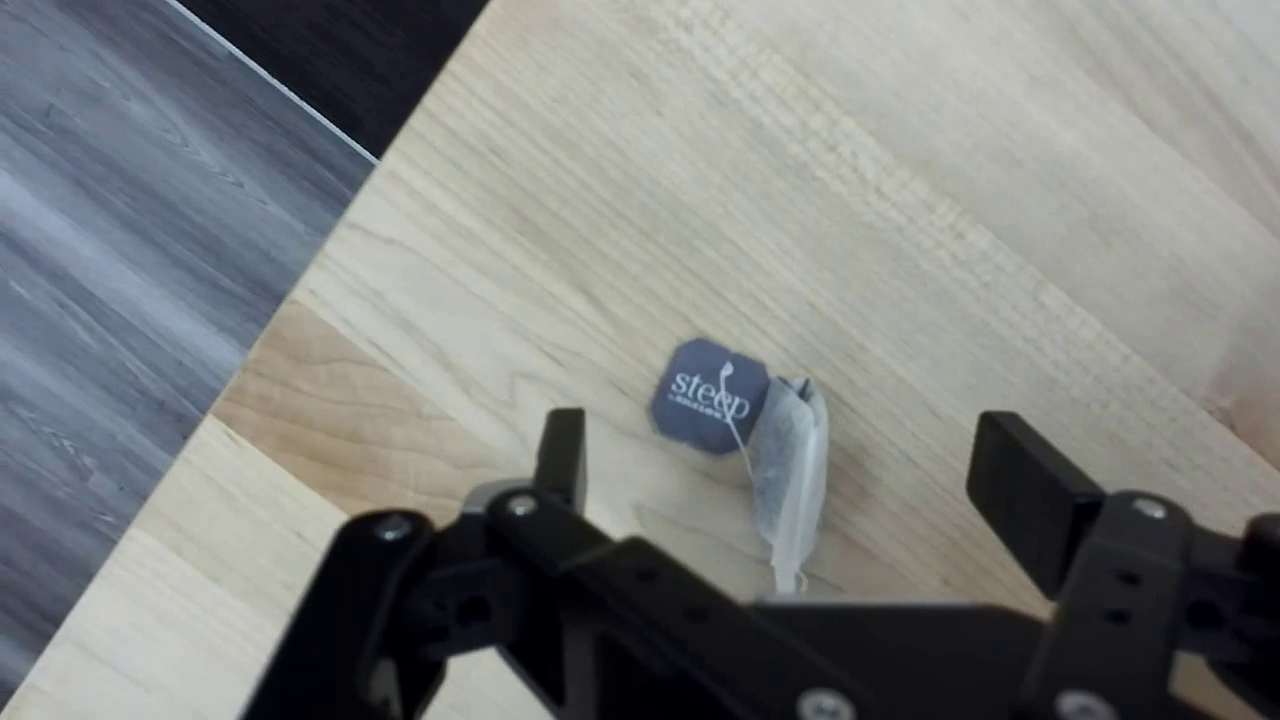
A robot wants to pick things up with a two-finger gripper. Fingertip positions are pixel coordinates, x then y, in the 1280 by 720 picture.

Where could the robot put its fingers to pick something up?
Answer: [[714, 483], [858, 493]]

